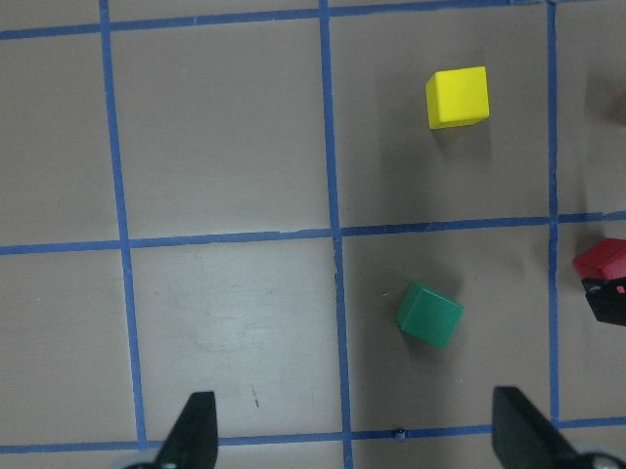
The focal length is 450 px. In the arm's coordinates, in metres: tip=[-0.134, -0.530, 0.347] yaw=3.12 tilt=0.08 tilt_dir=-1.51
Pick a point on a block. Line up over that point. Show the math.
Block: at (457, 95)
Where the gripper would land: (331, 275)
Gap right in the picture ≈ 0.125 m
Gap up in the picture ≈ 0.182 m
Picture right, in the arm's axes = (cos(yaw), sin(yaw)) = (cos(3.12), sin(3.12)) = (-1.000, 0.022)
Picture up, in the arm's axes = (-sin(yaw), cos(yaw)) = (-0.022, -1.000)
Move = gap right × picture right + gap up × picture up = 0.125 × (-1.000, 0.022) + 0.182 × (-0.022, -1.000) = (-0.129, -0.179) m
Goal = tip + move = (-0.134, -0.530) + (-0.129, -0.179) = (-0.263, -0.709) m
Length of the move = √((-0.129)² + (-0.179)²) = 0.221 m
Lined up before the move (within 0.02 m)? 0.221 ≥ 0.02, so no
